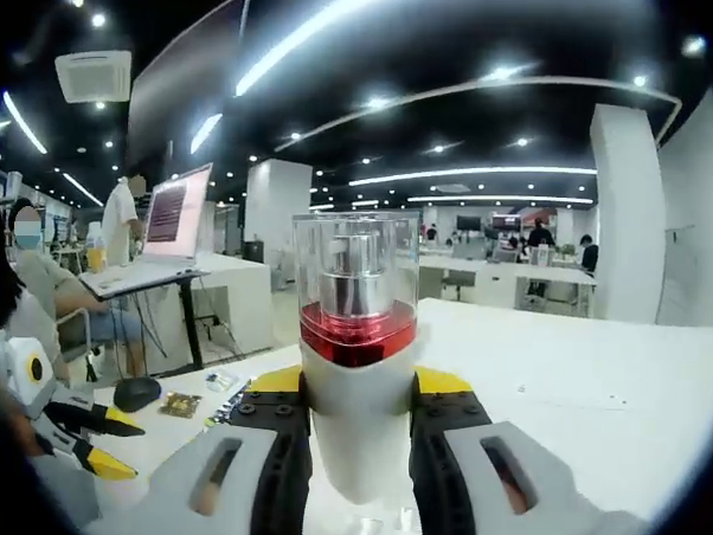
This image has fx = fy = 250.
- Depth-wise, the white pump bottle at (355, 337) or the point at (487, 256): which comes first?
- the white pump bottle at (355, 337)
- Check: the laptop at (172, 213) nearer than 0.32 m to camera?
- no
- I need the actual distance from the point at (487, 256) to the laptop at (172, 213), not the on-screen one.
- around 3.77 m
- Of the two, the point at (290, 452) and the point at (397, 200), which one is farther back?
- the point at (397, 200)
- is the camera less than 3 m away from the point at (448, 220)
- no
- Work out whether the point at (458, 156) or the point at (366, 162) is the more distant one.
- the point at (366, 162)
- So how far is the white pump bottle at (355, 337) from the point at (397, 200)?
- around 5.71 m
